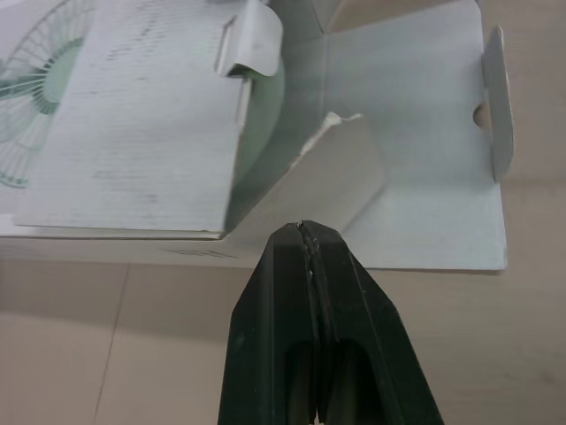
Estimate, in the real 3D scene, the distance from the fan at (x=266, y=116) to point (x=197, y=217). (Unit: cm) 4.9 cm
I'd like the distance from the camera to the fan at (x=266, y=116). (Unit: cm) 13.1 cm
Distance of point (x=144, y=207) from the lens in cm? 11.2 cm
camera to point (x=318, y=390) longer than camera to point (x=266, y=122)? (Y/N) N
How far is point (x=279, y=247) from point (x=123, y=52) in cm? 12.0 cm
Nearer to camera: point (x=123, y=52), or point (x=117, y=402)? point (x=123, y=52)
